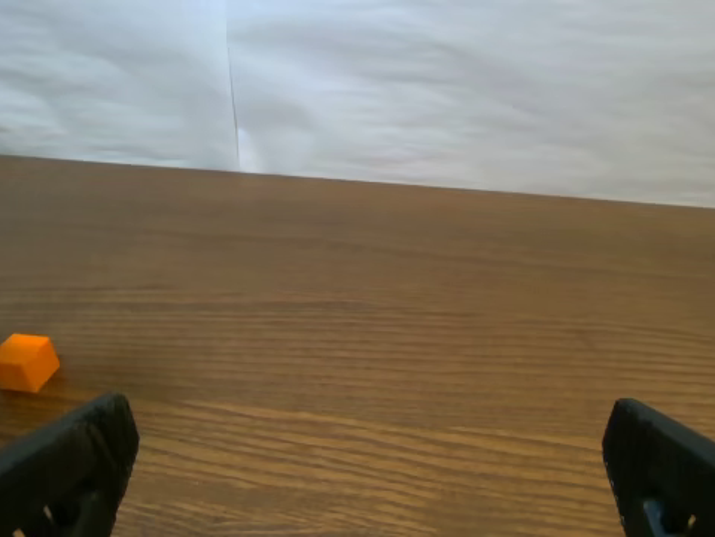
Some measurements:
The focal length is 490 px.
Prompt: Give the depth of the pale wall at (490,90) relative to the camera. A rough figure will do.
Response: Close to 22 inches.

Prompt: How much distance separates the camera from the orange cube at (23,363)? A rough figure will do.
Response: Approximately 12 inches.

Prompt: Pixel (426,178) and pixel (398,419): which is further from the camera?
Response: I think pixel (426,178).

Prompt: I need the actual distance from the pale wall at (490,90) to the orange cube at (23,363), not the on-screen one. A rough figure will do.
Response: I'd say 20 inches.

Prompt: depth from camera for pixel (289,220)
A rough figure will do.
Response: Pixel (289,220) sits about 21 inches away.

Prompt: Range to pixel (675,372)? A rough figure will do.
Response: It's about 14 inches away.

